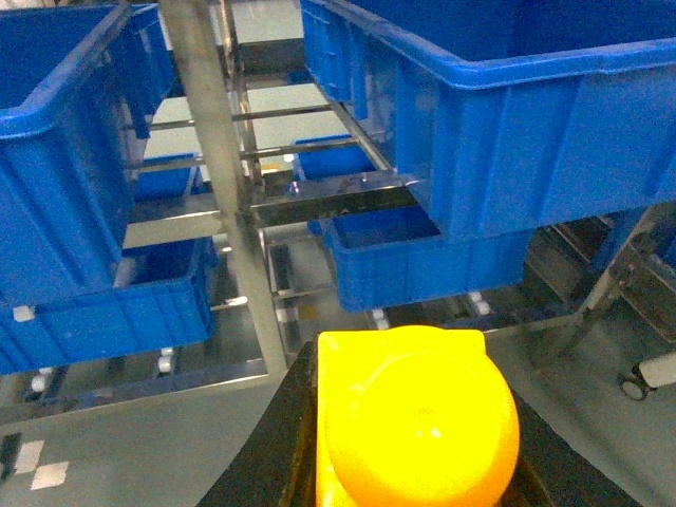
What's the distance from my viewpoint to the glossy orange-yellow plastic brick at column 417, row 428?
Around 62 millimeters.
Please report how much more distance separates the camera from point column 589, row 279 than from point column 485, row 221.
Around 440 millimeters.
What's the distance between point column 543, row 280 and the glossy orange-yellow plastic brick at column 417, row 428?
Around 1116 millimeters.
